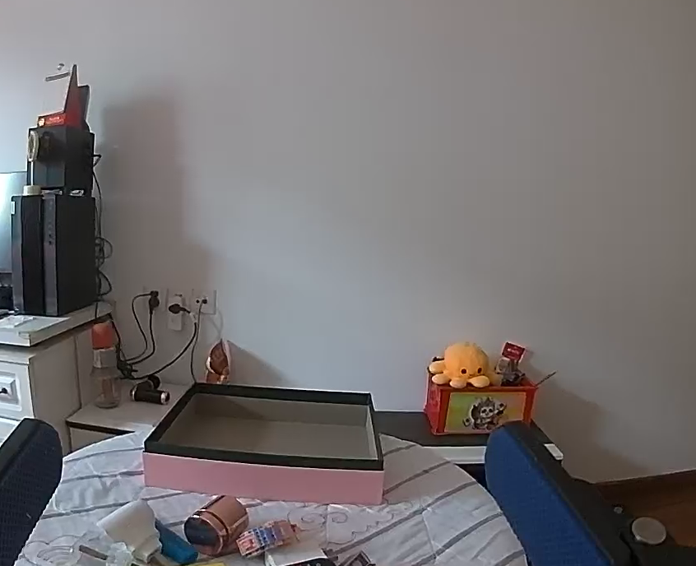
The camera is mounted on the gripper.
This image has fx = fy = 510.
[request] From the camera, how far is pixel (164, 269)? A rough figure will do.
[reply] 165 cm
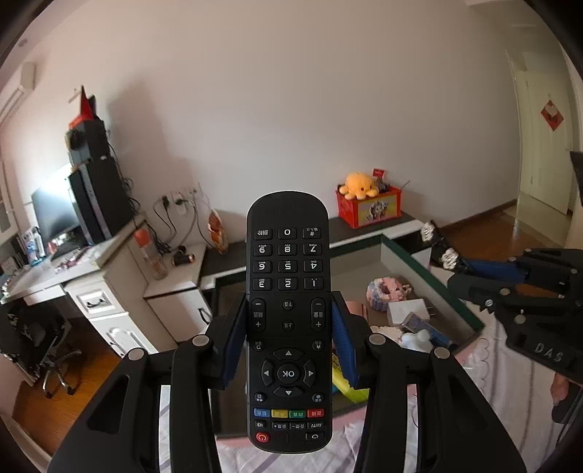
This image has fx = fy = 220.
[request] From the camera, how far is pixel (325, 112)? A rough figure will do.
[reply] 107 cm
